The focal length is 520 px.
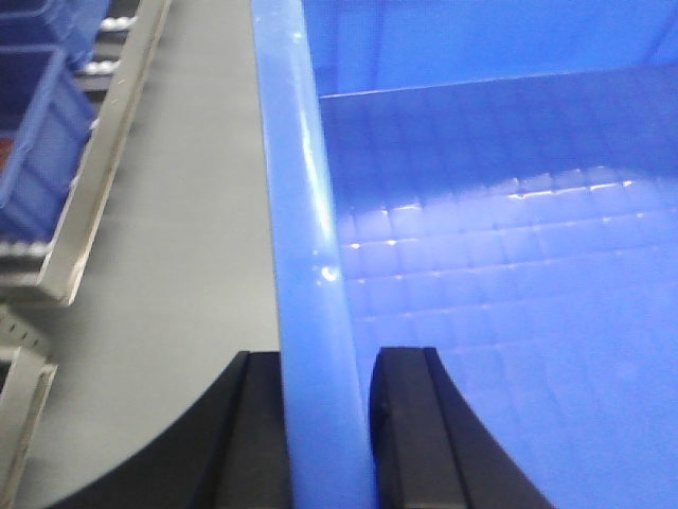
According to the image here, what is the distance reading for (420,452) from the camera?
7.9 centimetres

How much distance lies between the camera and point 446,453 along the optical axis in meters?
0.079

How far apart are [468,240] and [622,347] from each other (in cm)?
11.9

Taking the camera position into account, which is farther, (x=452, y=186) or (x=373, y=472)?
(x=452, y=186)

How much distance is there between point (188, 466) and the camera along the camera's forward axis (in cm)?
7.3

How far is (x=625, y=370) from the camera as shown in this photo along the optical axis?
0.275 meters

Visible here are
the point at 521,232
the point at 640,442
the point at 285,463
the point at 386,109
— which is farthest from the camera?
the point at 386,109

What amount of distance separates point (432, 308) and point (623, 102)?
15.90 inches

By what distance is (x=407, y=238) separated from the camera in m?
0.374

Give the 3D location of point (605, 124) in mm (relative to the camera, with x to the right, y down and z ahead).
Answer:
(274, -105, 523)

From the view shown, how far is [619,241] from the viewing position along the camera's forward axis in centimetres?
36.8

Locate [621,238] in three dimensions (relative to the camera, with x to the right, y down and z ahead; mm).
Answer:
(206, 5, 373)

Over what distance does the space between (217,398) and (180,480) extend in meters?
0.022

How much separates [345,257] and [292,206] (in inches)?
8.69

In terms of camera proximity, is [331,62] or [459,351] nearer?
[459,351]

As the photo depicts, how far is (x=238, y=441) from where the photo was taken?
0.084 m

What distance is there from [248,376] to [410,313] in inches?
8.58

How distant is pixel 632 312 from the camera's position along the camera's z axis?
304 millimetres

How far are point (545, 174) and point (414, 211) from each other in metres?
0.133

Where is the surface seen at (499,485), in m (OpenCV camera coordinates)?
(0.023, 0.035, 0.073)

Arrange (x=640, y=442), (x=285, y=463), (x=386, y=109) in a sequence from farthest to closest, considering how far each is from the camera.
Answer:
1. (x=386, y=109)
2. (x=640, y=442)
3. (x=285, y=463)

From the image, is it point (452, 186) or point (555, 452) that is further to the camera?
point (452, 186)

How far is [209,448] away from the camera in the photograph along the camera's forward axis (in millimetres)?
78
